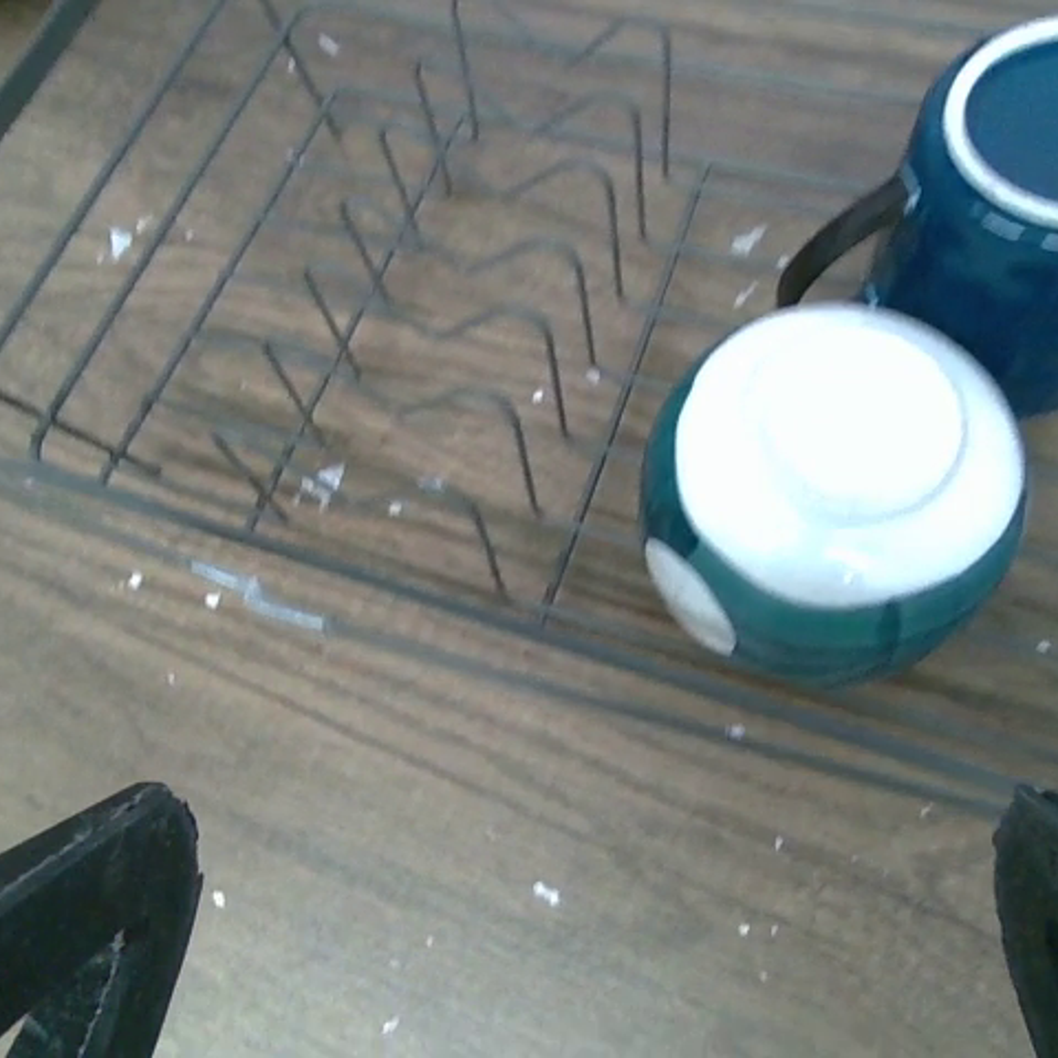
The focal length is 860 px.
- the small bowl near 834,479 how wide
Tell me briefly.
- That'd be about 4.0 inches.
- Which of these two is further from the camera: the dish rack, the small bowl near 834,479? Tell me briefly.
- The dish rack, by depth.
